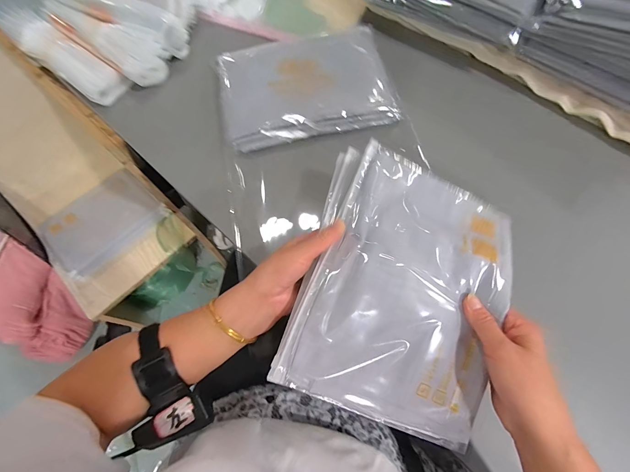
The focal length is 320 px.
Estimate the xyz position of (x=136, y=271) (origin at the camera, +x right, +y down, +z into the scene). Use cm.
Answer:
(-49.2, 9.9, 87.0)

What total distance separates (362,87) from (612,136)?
39.9cm

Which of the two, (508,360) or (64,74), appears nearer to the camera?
(508,360)

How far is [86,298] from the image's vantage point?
841 millimetres

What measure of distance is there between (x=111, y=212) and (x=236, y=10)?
0.63m

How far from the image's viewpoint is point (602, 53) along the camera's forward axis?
451 millimetres

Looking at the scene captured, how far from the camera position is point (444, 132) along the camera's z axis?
1.725 ft

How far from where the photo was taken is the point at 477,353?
0.32 m

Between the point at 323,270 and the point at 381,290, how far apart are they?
65 mm

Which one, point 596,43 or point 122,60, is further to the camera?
point 122,60

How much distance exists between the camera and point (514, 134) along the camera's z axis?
503 millimetres

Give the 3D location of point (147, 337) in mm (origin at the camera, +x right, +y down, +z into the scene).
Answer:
(-171, 105, 324)

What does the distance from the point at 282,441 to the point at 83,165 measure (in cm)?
94.1

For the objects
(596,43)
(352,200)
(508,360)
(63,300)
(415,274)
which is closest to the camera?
(508,360)

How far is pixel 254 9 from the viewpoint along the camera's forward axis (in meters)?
0.73

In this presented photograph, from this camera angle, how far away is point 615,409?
486 millimetres

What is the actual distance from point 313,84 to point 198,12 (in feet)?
1.09

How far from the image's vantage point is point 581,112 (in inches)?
20.20

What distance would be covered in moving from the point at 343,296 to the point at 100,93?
60.1cm

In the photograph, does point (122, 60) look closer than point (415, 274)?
No

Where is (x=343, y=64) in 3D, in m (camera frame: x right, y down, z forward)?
(0.052, -0.307, 0.564)

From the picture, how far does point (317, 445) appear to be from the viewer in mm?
322

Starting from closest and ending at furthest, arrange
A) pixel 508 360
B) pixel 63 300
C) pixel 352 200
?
pixel 508 360 → pixel 352 200 → pixel 63 300
